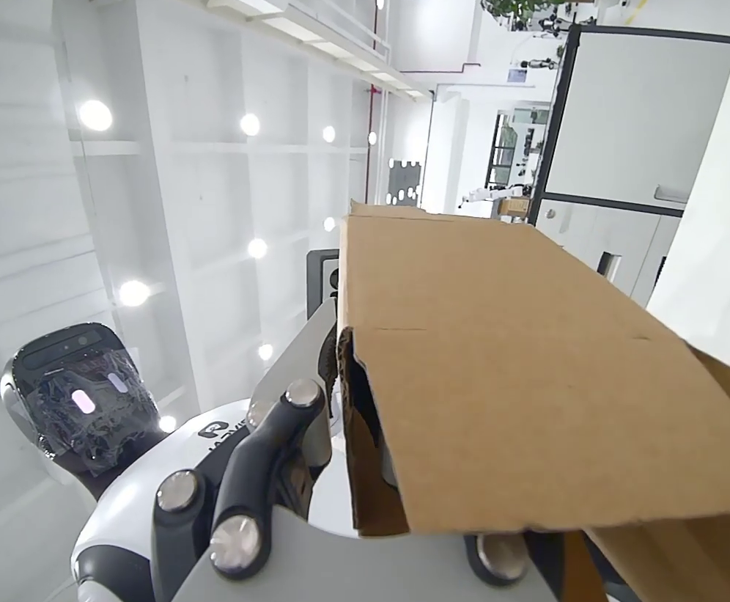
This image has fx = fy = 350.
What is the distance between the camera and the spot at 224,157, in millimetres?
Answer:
4321 mm
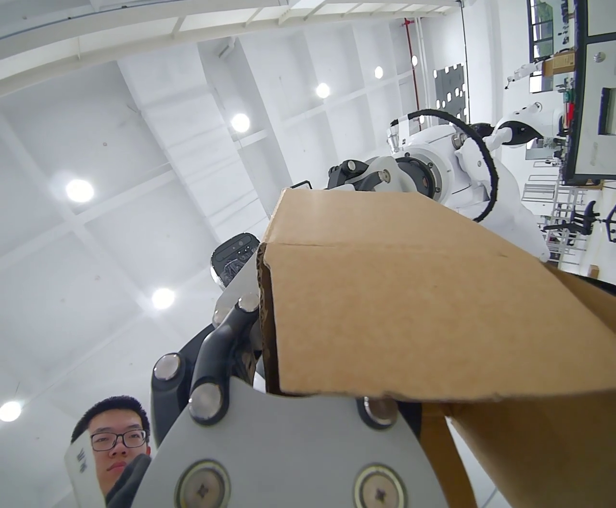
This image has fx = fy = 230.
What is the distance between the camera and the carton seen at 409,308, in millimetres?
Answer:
70 mm
